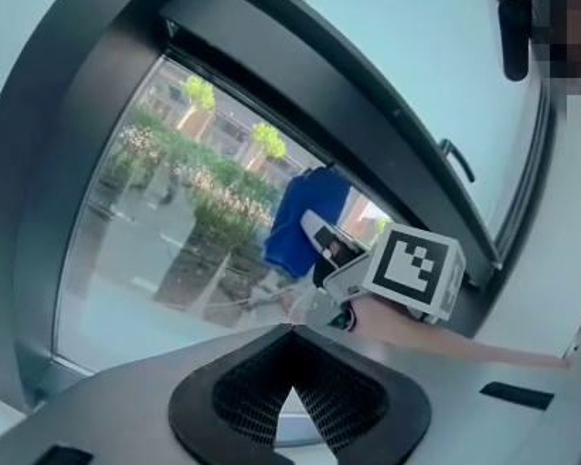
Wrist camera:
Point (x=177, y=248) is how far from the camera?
~12.8 inches
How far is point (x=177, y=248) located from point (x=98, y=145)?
~7.5 inches
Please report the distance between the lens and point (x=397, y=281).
~6.4 inches
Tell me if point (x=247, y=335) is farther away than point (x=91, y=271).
no
